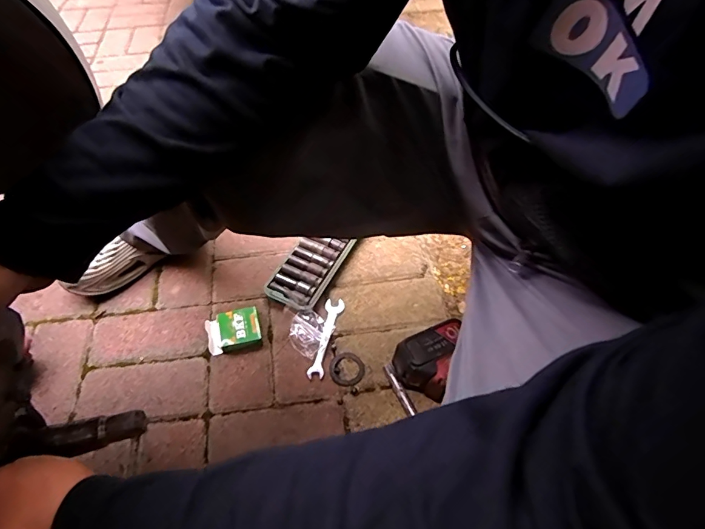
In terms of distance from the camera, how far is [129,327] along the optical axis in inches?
27.57

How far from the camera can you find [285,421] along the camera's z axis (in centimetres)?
61.8

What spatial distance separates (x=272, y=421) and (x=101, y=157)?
18.07 inches

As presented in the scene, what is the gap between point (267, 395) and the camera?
64.3 centimetres

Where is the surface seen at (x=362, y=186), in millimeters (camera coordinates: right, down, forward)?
(10, -84, 465)

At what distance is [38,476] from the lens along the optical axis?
0.24m

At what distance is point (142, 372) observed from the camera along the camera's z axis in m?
0.65

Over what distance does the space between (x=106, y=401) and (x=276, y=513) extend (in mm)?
517

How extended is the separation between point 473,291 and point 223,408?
41.4 cm

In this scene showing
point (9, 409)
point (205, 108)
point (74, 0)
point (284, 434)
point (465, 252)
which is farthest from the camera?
point (74, 0)

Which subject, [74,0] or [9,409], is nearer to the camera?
[9,409]

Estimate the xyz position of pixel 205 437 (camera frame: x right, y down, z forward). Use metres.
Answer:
(-0.212, 0.247, 0.600)

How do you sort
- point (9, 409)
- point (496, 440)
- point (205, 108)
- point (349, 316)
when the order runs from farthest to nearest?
1. point (349, 316)
2. point (9, 409)
3. point (205, 108)
4. point (496, 440)

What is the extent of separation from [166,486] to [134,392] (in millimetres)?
452

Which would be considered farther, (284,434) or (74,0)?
(74,0)

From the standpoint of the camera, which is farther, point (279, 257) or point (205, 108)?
point (279, 257)

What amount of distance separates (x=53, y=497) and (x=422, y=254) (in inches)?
27.04

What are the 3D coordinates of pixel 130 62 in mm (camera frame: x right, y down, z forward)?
(-699, -634, 1297)

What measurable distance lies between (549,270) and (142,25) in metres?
1.58

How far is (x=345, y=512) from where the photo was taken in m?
0.21

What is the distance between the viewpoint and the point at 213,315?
28.46 inches

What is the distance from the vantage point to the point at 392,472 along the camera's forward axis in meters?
0.22

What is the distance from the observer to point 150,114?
0.28m
